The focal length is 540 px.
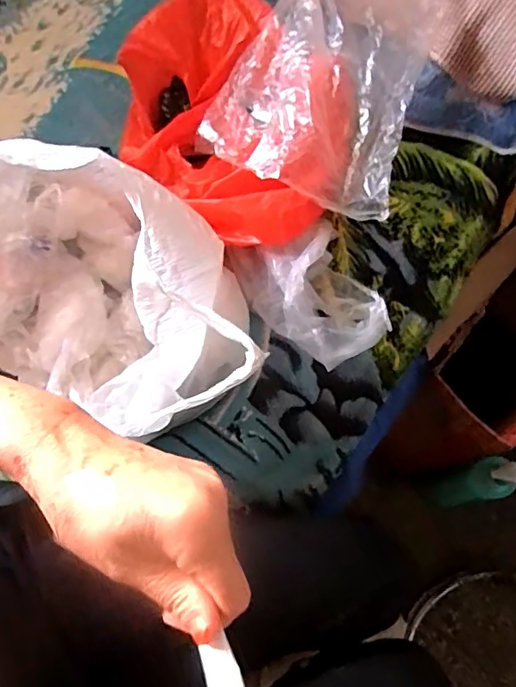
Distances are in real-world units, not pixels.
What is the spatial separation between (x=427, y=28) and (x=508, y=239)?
256 mm

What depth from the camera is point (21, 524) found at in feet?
1.483

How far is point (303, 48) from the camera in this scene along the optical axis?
55.9 centimetres

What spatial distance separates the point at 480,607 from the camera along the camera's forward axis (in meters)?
0.930

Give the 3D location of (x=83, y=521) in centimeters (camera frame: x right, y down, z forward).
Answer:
(-8.3, 8.4, 24.5)

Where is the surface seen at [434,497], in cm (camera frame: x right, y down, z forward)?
(32.2, 28.4, 96.8)

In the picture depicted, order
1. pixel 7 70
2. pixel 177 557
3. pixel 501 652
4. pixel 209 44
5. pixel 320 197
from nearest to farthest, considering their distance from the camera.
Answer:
pixel 177 557
pixel 320 197
pixel 209 44
pixel 7 70
pixel 501 652

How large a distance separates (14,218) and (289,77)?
307 mm

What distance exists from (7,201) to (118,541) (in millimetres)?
409

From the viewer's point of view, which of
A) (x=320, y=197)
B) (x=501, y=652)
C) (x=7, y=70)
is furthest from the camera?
(x=501, y=652)

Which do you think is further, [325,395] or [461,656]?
[461,656]

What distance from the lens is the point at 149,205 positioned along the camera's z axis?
1.450 feet

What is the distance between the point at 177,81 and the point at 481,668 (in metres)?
1.037

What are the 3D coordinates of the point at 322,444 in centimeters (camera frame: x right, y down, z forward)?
(7.2, 11.5, 59.3)

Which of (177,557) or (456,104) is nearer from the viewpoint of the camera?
(177,557)

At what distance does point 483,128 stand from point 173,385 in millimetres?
493

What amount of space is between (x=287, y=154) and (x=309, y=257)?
100mm

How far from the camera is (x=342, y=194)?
55.0 cm

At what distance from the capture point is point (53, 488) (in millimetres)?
252

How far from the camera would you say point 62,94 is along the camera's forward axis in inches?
27.52

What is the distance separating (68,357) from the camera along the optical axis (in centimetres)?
48.5

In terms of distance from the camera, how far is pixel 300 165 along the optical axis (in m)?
0.531
